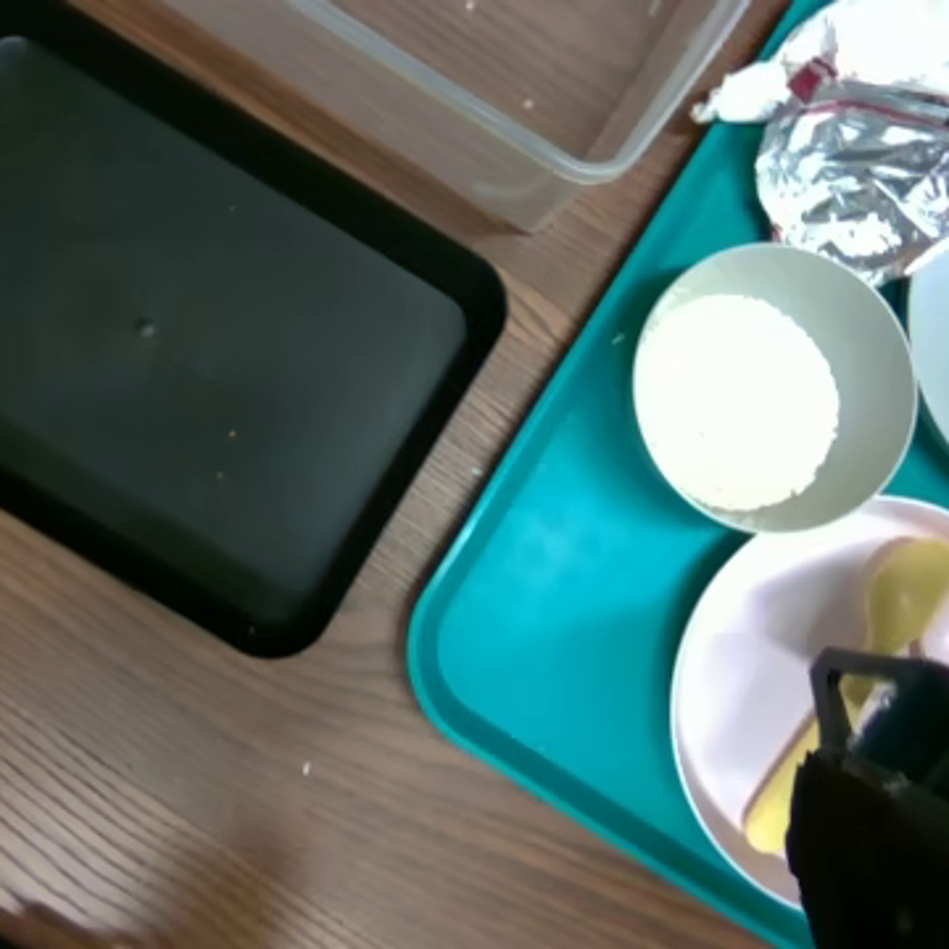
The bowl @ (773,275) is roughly 4.4 inches across.
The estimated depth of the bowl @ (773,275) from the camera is 14.3 inches.
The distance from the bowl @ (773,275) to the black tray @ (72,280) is 11.9 inches.
